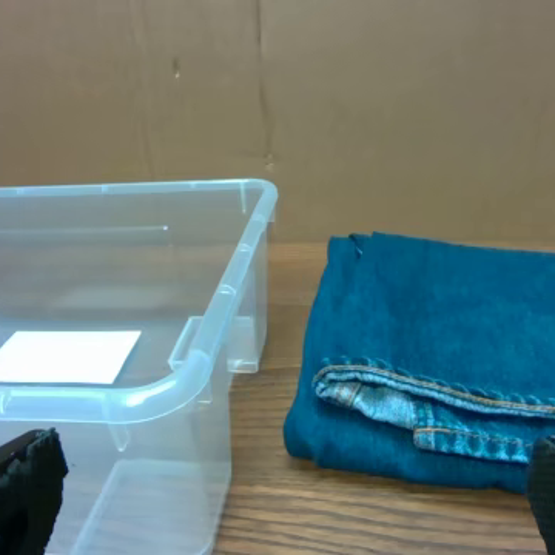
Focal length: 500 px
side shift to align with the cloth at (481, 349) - right: 0.13 m
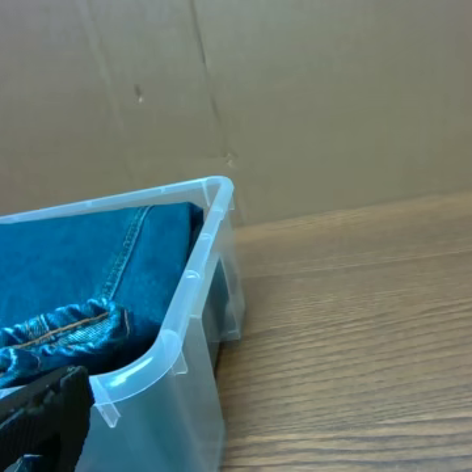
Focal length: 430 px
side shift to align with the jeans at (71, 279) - left: 0.16 m
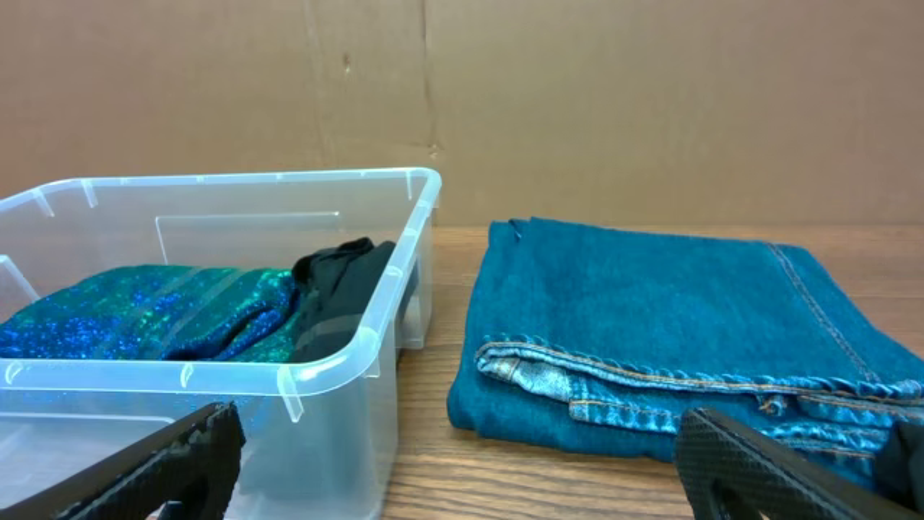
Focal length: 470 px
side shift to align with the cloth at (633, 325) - right: 0.13 m
